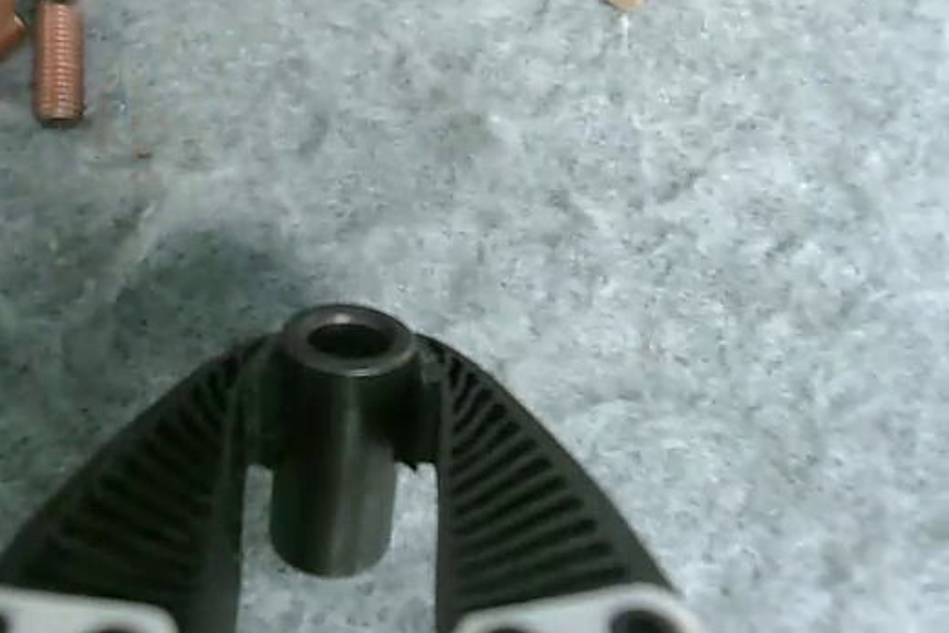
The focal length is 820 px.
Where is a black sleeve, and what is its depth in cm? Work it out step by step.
Location: (336, 475)
Endpoints: (329, 578), (361, 308)
Apparent size = sqrt((361 - 329)**2 + (578 - 308)**2) = 272 px
Real size ~ 3.9 cm
Depth = focal length * real size / apparent size = 820 * 3.9 / 272 = 11.8 cm
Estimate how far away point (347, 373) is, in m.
0.105
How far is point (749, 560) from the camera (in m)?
0.160
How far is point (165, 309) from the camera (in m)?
0.160
